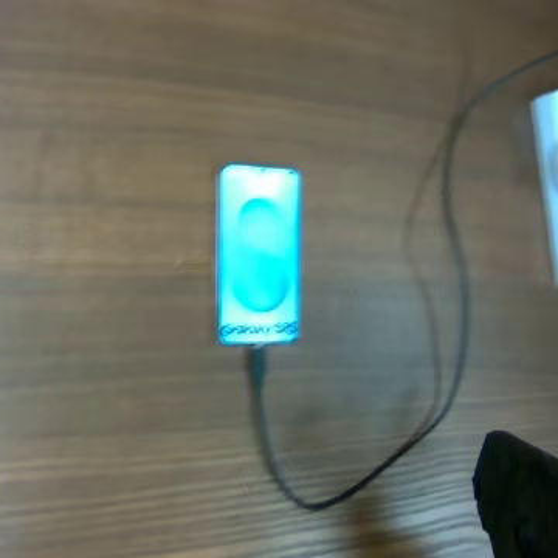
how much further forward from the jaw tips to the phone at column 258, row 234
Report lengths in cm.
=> 31.8
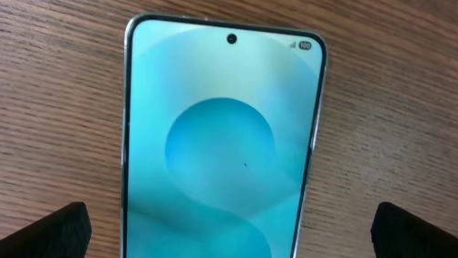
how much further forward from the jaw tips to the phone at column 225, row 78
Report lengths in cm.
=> 3.1
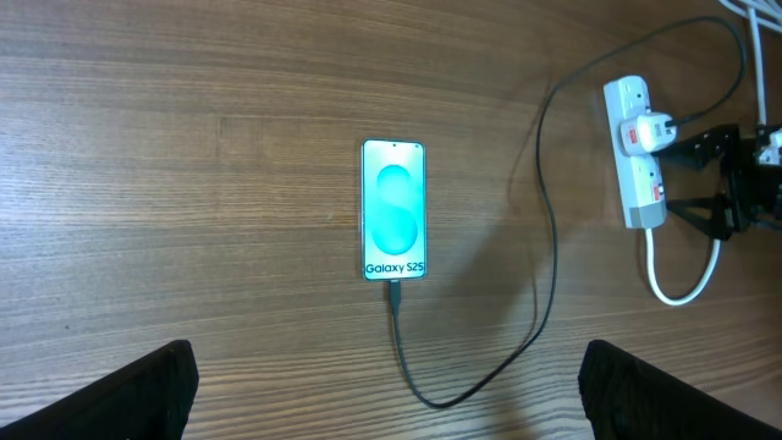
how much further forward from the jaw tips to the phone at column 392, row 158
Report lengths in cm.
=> 33.4
